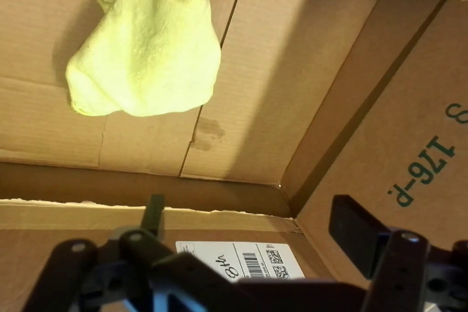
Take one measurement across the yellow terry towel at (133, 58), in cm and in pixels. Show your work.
Actual size ≈ 15.1 cm
Edge pixels: (71, 58), (220, 58)
Size in pixels = 220 − 71 = 149 px
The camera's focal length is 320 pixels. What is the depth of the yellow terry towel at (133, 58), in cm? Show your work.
Depth = focal length × actual size / size in pixels = 320 × 15.1 / 149 = 32.4 cm
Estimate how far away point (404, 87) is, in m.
0.346
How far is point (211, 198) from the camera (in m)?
0.522
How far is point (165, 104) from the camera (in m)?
0.347
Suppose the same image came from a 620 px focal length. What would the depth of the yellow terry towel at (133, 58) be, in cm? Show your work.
Depth = focal length × actual size / size in pixels = 620 × 15.1 / 149 = 62.8 cm
